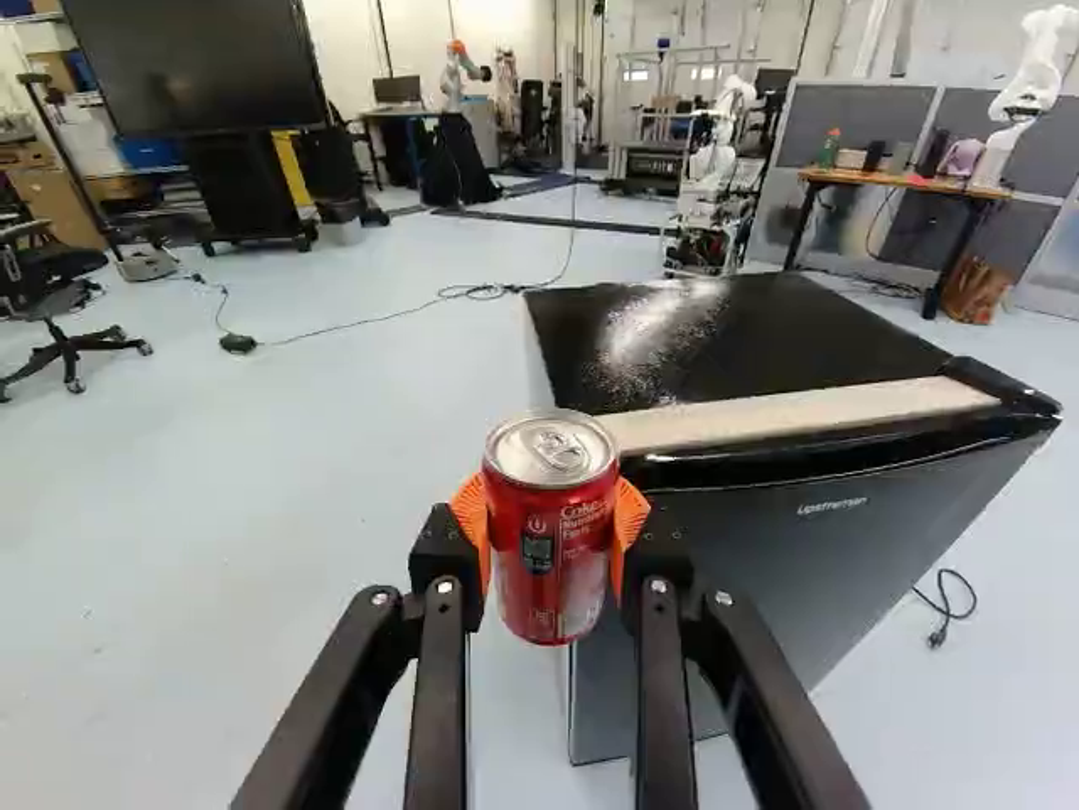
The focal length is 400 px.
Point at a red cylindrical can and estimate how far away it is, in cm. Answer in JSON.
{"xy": [548, 463], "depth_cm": 16.0}
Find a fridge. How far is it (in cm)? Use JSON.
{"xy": [818, 448], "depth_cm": 35.2}
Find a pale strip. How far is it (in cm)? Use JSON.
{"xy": [852, 405], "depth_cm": 38.5}
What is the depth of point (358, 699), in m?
0.102
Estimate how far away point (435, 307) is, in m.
2.550
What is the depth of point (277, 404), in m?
1.727
